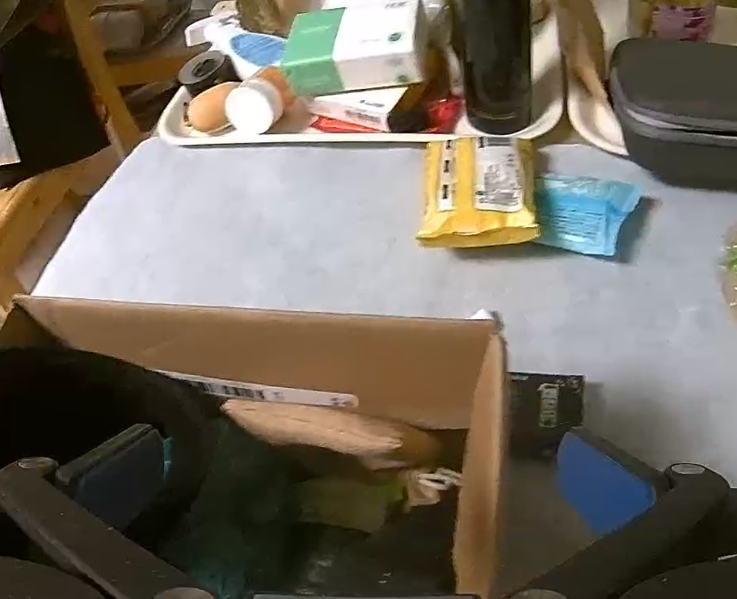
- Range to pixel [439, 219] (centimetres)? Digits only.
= 43.6
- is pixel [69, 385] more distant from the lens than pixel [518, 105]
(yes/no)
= No.
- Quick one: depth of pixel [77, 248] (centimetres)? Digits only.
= 57.6
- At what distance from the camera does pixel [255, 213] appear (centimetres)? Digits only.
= 55.0
